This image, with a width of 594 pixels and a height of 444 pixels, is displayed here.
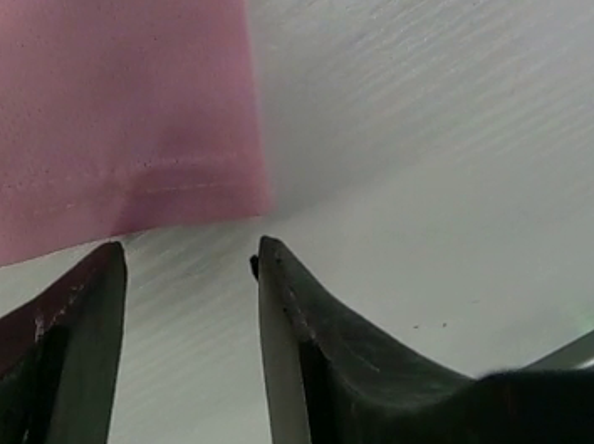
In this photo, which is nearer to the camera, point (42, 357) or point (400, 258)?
point (42, 357)

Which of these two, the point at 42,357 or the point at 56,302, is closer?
the point at 42,357

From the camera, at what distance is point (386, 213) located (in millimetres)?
165

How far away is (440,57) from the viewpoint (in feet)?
0.472

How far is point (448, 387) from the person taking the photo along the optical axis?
0.235ft

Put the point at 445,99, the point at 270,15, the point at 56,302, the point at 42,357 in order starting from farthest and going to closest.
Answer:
the point at 445,99 > the point at 270,15 > the point at 56,302 > the point at 42,357

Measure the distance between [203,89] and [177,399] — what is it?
0.306 ft

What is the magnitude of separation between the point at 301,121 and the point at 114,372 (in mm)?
65

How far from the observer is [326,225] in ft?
0.535

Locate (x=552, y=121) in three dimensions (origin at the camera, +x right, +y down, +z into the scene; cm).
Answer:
(5.9, -2.4, 16.0)

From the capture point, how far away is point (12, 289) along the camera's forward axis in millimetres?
153

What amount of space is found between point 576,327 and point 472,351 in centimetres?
3.1

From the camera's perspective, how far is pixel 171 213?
15.0cm

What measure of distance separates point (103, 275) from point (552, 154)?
0.360ft

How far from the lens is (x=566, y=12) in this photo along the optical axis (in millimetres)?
145

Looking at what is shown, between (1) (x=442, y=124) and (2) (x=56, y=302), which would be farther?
(1) (x=442, y=124)

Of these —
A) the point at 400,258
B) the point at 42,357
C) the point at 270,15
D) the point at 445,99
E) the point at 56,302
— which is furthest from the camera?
the point at 400,258

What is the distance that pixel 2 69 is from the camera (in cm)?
12.3

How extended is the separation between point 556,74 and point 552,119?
1.1 centimetres

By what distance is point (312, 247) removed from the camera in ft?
0.544

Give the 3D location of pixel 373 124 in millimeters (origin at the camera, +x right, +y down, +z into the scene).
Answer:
(17, -22, 150)

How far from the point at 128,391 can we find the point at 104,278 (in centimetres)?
7.1

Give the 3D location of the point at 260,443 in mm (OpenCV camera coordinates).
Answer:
(-11, 66, 204)
